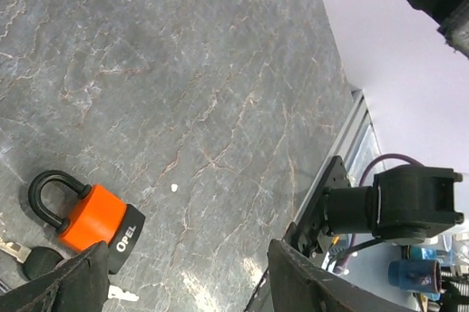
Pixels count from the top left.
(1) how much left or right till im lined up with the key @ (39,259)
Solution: 8.8 cm to the left.
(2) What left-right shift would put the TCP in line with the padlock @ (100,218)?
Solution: 5.5 cm to the left.
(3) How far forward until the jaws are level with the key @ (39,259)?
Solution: Approx. 2.7 cm.
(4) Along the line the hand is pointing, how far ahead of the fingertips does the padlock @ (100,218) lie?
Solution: Approx. 5.3 cm.
